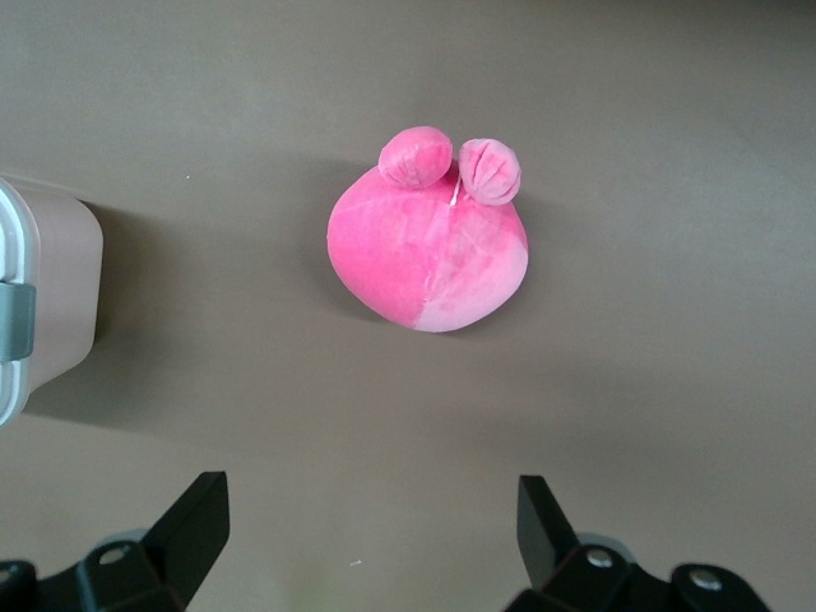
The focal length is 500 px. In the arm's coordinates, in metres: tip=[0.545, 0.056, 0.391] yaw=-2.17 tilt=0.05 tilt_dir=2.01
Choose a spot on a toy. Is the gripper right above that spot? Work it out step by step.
Toy: at (426, 241)
Spot straight below the gripper: (403, 323)
Error right in the image ≈ 0.021 m
Error up in the image ≈ 0.075 m
Image right, in the arm's axes = (cos(yaw), sin(yaw)) = (cos(-2.17), sin(-2.17)) = (-0.564, -0.826)
Image up, in the arm's axes = (-sin(yaw), cos(yaw)) = (0.826, -0.564)
Move = error right × image right + error up × image up = 0.021 × (-0.564, -0.826) + 0.075 × (0.826, -0.564) = (0.050, -0.060) m
Target = tip + move = (0.545, 0.056) + (0.050, -0.060) = (0.595, -0.004) m
Length of the move = √(0.050² + (-0.060)²) = 0.078 m
Lined up (within 0.02 m)? 0.078 ≥ 0.02, so no
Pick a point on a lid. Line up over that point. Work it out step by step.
Lid: at (18, 235)
Spot straight below the gripper: (403, 323)
Error right in the image ≈ -0.295 m
Error up in the image ≈ 0.084 m
Image right, in the arm's axes = (cos(yaw), sin(yaw)) = (cos(-2.17), sin(-2.17)) = (-0.564, -0.826)
Image up, in the arm's axes = (-sin(yaw), cos(yaw)) = (0.826, -0.564)
Move = error right × image right + error up × image up = -0.295 × (-0.564, -0.826) + 0.084 × (0.826, -0.564) = (0.236, 0.196) m
Target = tip + move = (0.545, 0.056) + (0.236, 0.196) = (0.781, 0.252) m
Length of the move = √(0.236² + 0.196²) = 0.307 m
Lined up before moving (within 0.02 m)? 0.307 ≥ 0.02, so no
